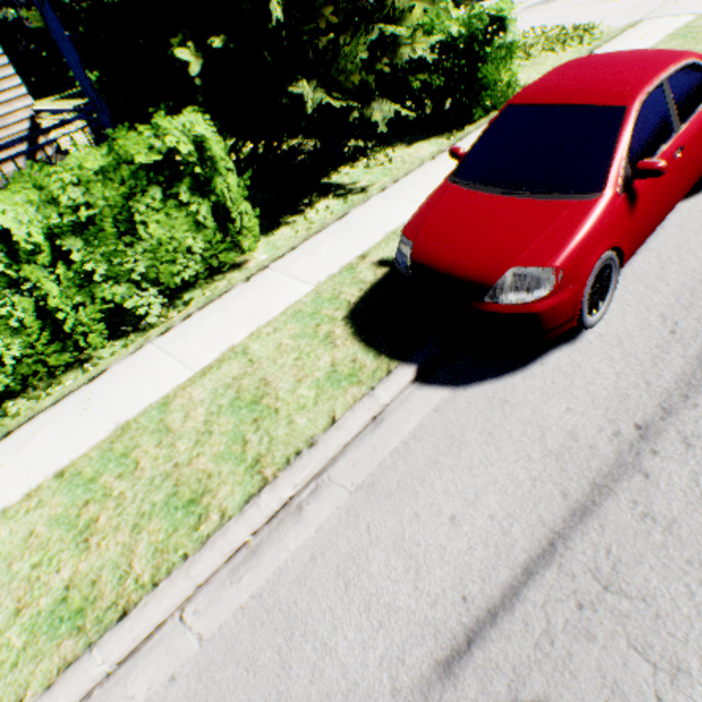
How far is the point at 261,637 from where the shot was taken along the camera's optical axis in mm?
3273

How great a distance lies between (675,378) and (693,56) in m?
3.49

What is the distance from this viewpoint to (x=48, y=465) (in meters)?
5.03

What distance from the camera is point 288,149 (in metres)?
11.6

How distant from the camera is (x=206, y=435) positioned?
15.4 ft

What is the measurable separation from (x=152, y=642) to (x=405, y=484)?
6.43ft

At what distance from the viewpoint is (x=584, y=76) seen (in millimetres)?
4871

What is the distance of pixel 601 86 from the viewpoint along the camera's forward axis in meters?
4.60

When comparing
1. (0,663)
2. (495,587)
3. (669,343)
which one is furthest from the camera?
(669,343)

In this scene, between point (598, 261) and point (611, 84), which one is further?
point (611, 84)

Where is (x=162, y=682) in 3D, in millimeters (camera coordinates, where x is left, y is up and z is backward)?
(1144, -2021, -3258)

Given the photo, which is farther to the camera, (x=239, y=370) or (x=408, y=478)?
(x=239, y=370)

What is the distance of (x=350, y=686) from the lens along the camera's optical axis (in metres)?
2.91

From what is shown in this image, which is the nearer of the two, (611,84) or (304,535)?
(304,535)

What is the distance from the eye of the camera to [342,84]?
7.25 meters

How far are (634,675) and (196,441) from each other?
3.62 meters

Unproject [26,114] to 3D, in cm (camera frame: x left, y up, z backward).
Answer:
(811, 596, -1301)

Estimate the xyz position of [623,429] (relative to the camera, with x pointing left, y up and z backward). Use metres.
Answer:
(-2.00, -0.57, -3.61)

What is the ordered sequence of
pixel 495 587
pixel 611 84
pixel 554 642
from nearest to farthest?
pixel 554 642, pixel 495 587, pixel 611 84

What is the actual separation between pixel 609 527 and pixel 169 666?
2884 millimetres

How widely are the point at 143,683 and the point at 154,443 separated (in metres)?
2.02

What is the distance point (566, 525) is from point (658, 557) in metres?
0.52

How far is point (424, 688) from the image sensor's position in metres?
2.79
